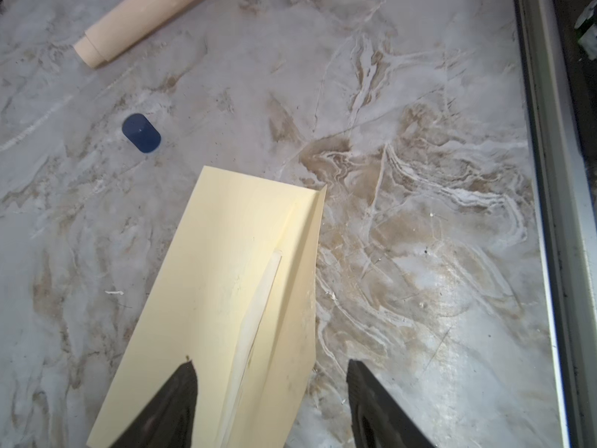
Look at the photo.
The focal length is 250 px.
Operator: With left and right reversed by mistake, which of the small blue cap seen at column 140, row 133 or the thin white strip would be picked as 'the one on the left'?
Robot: the thin white strip
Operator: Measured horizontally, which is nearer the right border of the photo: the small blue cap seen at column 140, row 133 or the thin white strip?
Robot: the thin white strip
